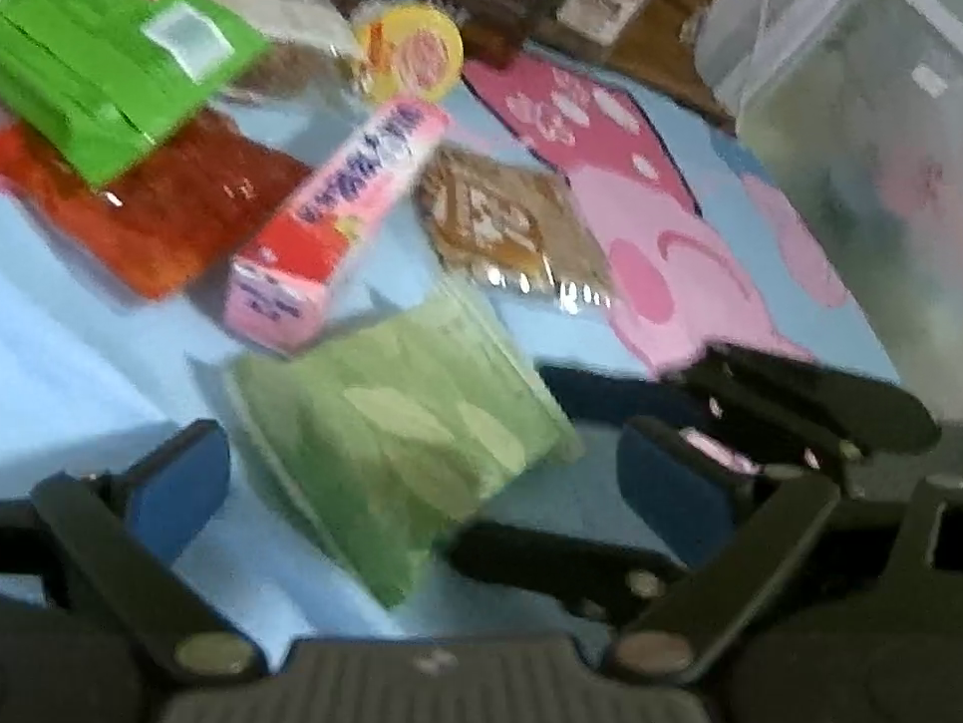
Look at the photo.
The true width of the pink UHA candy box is 24 mm.
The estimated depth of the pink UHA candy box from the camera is 171 mm.
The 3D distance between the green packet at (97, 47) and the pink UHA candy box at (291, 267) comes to 79 mm.
